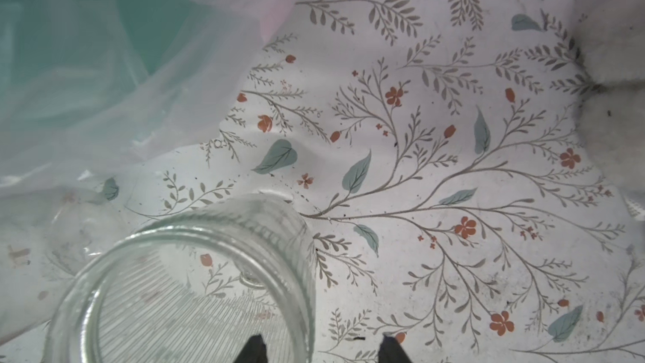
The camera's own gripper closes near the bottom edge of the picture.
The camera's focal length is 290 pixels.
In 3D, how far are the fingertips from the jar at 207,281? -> My estimate: 15.0 cm.
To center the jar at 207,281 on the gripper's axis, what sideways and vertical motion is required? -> The gripper should go 8.8 cm to the left and 6.6 cm down.
